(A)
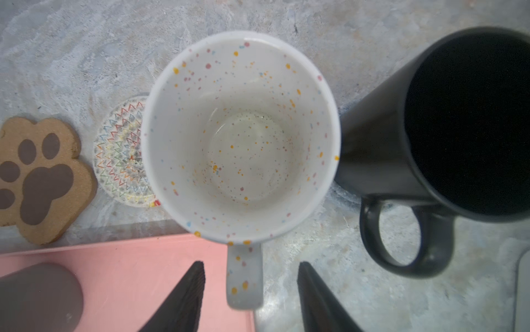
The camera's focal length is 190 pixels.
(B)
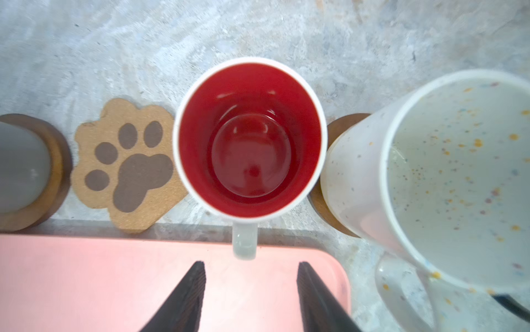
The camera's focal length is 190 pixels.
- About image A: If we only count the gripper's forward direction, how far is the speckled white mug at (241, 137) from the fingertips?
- 10.4cm
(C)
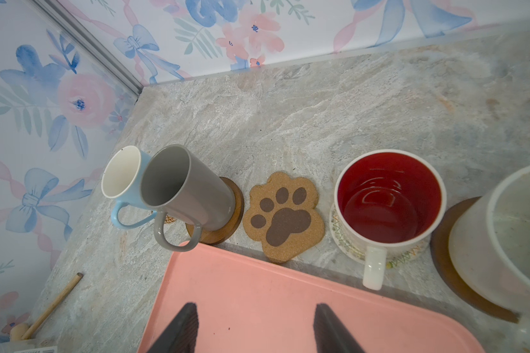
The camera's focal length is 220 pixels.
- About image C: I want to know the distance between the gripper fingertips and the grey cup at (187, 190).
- 17.8cm
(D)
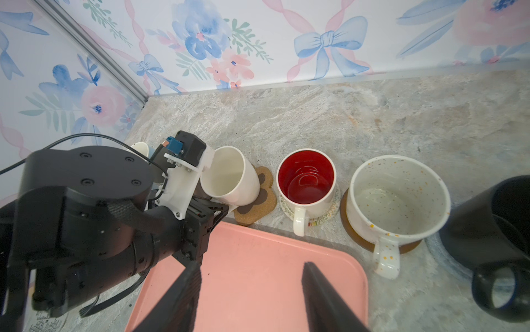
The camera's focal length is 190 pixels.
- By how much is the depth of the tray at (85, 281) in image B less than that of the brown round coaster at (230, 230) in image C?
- 14.9cm
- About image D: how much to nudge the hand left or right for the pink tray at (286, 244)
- right: 6.4cm
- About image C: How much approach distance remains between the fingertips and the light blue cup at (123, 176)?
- 28.0cm
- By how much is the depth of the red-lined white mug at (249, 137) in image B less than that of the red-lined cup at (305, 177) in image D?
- 15.7cm
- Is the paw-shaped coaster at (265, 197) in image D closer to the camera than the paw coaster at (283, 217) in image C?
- no
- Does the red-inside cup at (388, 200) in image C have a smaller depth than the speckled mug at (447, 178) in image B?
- no
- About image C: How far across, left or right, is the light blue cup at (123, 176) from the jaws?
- left: 21.8cm
